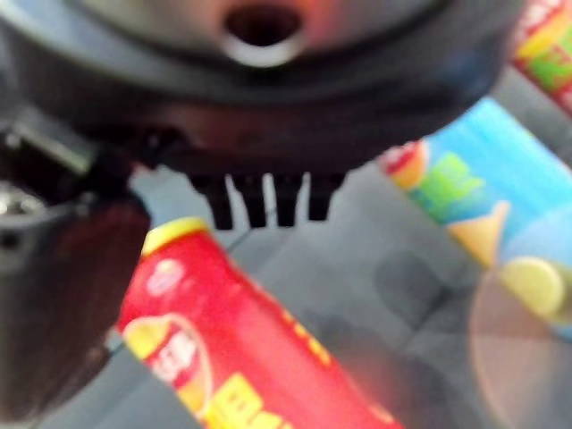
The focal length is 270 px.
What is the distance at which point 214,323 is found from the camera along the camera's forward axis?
129 millimetres

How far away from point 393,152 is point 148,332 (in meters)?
0.18

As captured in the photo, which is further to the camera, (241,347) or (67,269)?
(241,347)

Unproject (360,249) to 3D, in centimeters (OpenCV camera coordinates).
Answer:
(8.3, 2.8, 29.4)

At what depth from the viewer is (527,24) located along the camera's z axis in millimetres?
201

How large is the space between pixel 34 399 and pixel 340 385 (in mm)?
119

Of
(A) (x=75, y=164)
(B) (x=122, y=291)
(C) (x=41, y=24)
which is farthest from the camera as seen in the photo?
(B) (x=122, y=291)

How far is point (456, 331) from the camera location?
0.686 feet

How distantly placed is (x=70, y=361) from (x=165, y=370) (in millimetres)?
51

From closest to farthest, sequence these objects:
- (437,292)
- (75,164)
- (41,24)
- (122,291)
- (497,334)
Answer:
(41,24)
(75,164)
(122,291)
(497,334)
(437,292)

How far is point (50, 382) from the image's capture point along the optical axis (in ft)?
0.29

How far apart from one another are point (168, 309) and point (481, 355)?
193 mm

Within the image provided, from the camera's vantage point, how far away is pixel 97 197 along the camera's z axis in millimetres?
62

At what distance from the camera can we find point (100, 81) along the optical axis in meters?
0.05

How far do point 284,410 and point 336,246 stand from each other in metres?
0.19

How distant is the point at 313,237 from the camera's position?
0.30 m

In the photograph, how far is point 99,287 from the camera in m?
0.08

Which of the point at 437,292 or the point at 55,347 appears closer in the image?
the point at 55,347

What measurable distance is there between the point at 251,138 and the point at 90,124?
33 mm

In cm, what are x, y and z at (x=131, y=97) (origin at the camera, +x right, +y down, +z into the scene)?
(-2.8, -2.3, 4.9)

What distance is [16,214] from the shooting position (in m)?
0.06

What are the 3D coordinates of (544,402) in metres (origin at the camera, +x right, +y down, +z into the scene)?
(0.117, 0.080, 0.117)
